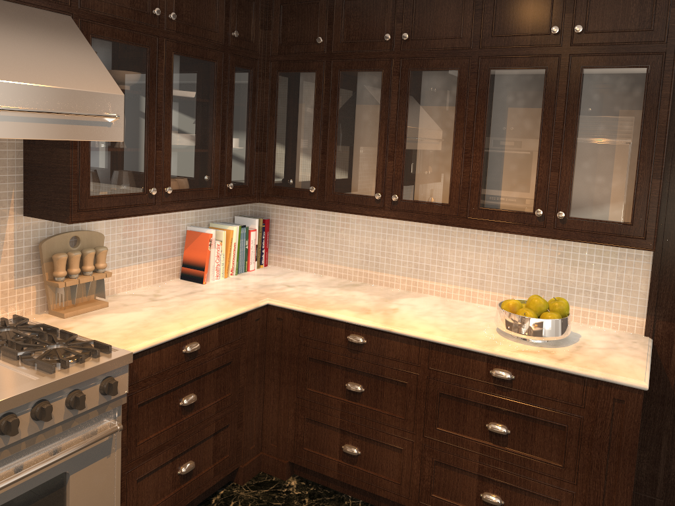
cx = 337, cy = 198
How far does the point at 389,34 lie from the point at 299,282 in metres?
1.42

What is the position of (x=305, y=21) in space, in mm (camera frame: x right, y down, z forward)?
(-170, -937, 3086)

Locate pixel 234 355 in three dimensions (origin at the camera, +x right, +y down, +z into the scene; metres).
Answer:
(-0.48, 0.74, 2.75)

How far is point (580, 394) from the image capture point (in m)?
2.22

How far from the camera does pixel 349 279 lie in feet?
11.1

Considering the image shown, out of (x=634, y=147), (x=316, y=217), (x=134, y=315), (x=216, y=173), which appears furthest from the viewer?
(x=316, y=217)

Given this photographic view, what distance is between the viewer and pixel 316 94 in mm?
3071

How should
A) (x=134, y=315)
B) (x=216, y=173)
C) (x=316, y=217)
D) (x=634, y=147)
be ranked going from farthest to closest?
(x=316, y=217) > (x=216, y=173) > (x=134, y=315) > (x=634, y=147)

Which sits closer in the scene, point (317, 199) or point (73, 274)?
point (73, 274)

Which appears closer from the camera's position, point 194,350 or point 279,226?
point 194,350

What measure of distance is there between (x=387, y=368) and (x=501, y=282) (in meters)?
0.77

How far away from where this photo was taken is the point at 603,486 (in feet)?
7.20

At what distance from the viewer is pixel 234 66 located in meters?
3.01

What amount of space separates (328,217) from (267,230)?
16.6 inches

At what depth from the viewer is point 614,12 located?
2.36m

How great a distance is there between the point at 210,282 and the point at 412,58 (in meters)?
1.58

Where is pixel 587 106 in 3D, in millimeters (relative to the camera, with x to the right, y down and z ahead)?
(1044, -383, 2430)

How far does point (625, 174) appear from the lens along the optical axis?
237 cm

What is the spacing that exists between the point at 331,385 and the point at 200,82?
5.21 ft

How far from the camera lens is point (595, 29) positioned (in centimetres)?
240

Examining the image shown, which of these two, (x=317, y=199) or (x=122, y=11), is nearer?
(x=122, y=11)

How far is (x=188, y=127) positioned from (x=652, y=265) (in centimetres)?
221

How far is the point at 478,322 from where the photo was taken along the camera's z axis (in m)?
2.70
